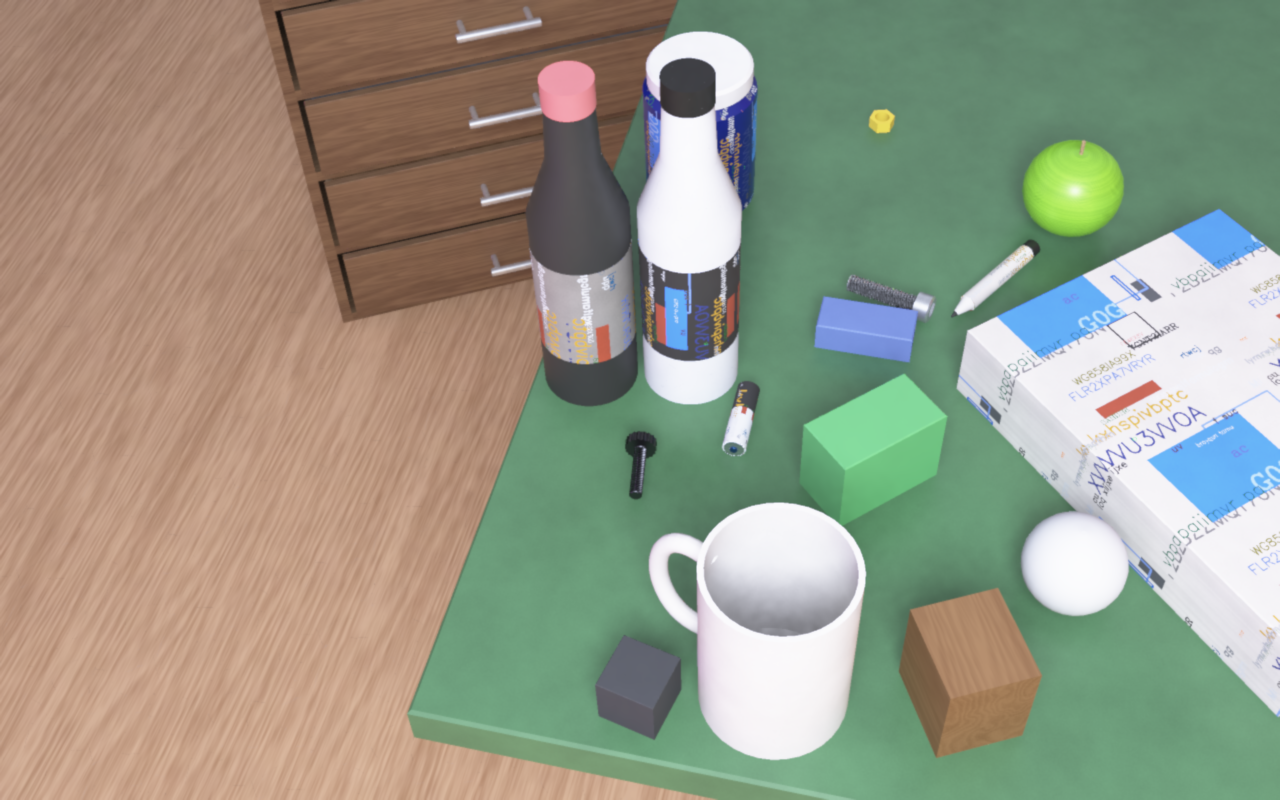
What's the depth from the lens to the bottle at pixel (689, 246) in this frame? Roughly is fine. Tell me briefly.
84 centimetres or so.
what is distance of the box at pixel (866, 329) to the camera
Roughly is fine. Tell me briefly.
That's 95 centimetres.
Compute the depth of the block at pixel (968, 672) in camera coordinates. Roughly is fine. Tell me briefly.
Maybe 75 centimetres.
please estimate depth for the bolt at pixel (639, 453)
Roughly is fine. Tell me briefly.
Close to 91 centimetres.
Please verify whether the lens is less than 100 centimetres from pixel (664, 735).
yep
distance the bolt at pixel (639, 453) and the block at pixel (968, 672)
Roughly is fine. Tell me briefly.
25 centimetres or so.
